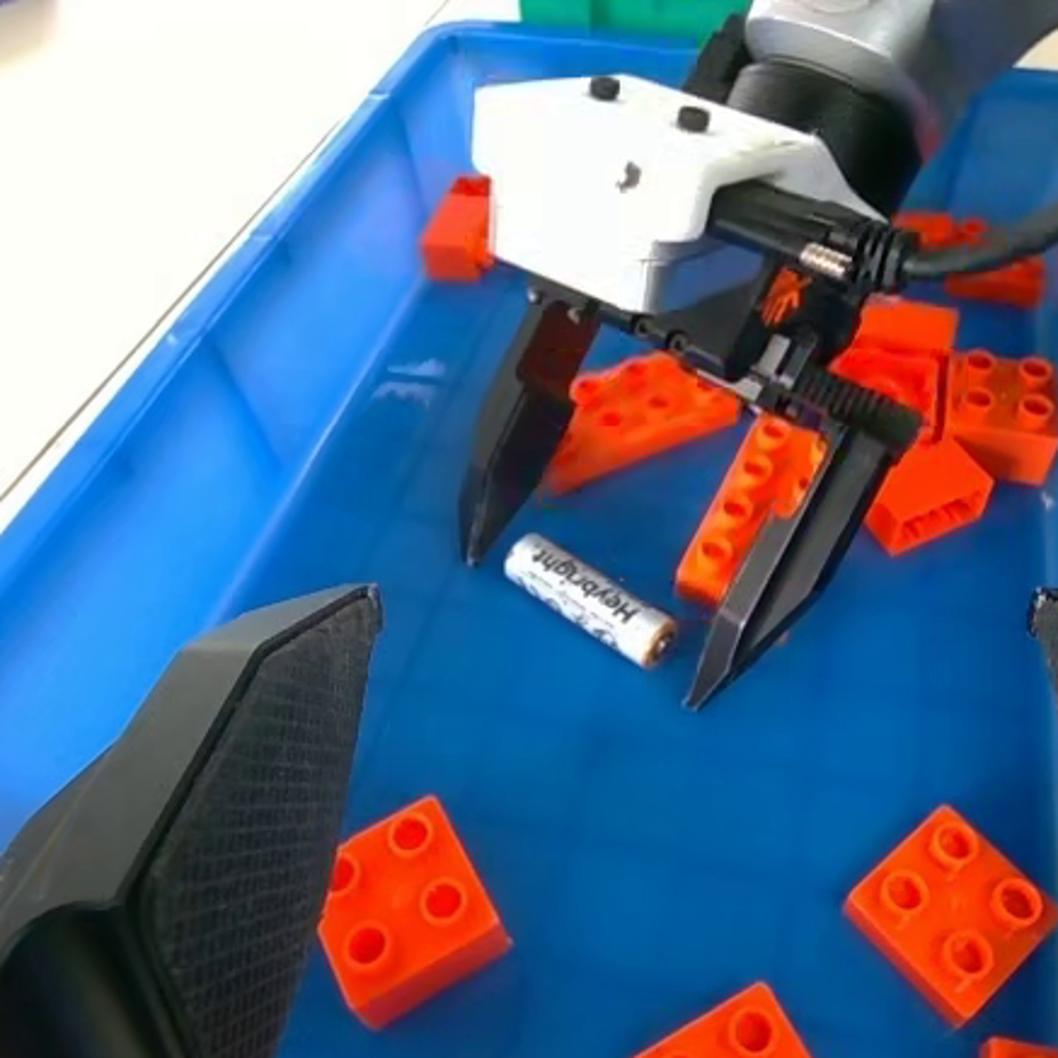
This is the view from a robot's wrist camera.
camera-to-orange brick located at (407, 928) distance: 17.4 cm
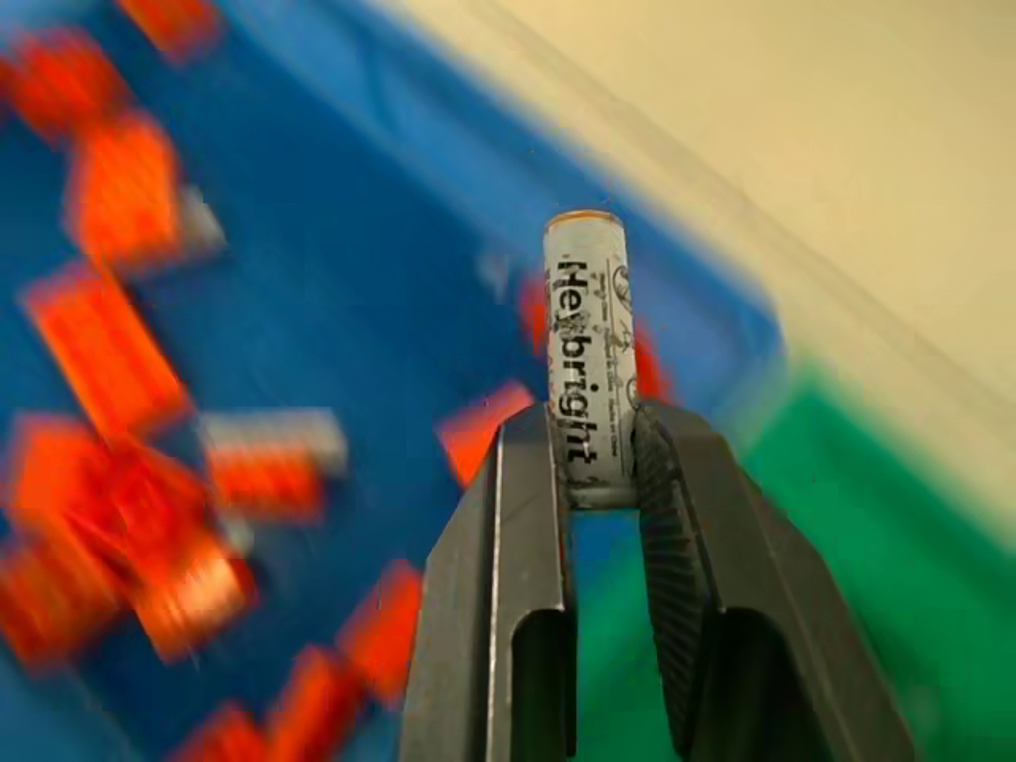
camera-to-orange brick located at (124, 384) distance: 21.3 cm
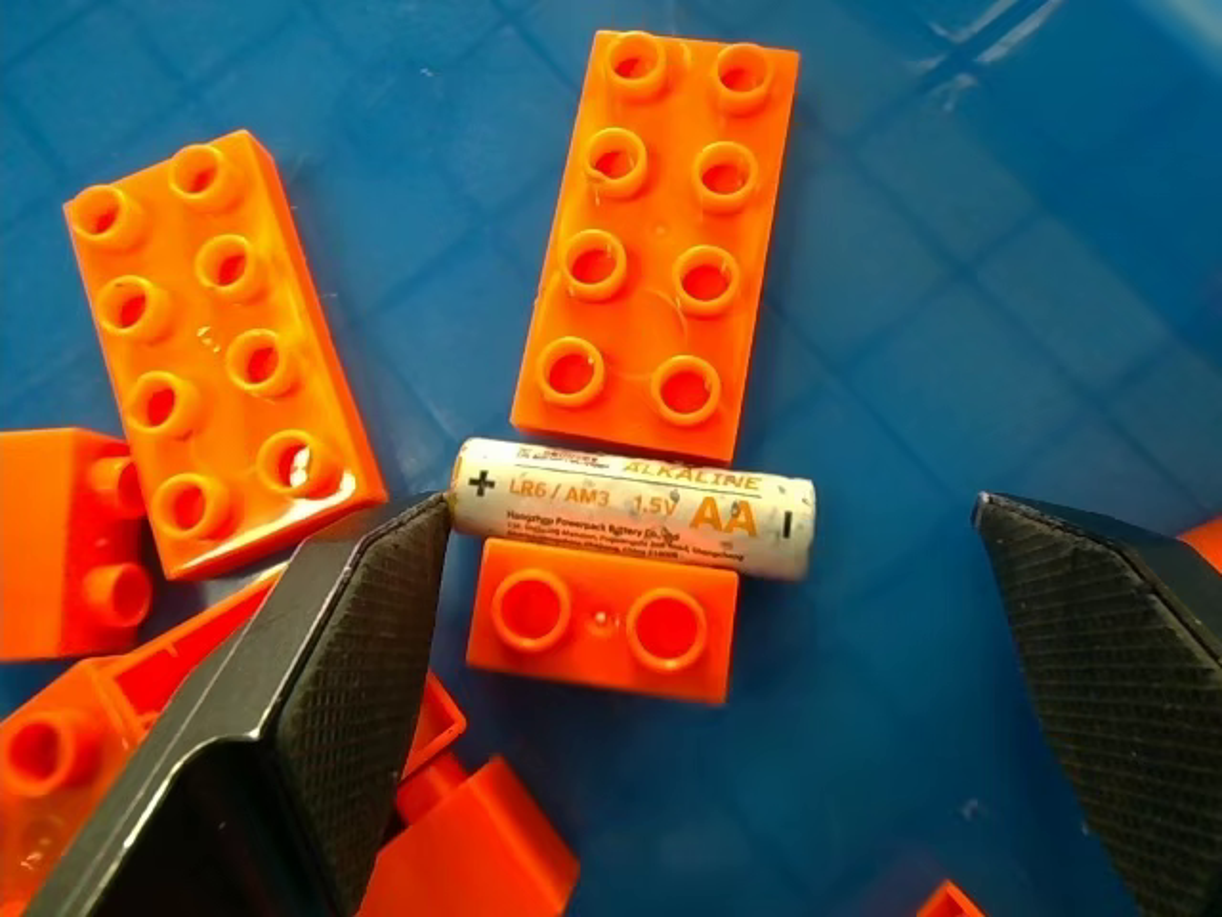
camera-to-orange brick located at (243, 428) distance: 10.7 cm
